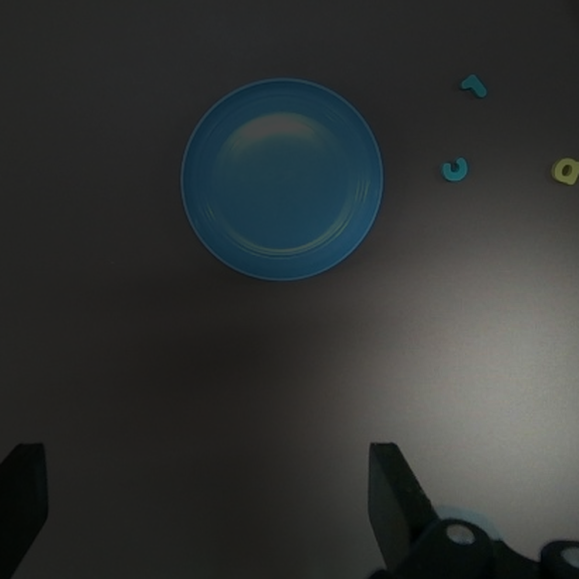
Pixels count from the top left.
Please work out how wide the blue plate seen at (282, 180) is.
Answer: It's about 19.8cm across.
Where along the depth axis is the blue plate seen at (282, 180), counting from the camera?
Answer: Its depth is about 54.8cm.
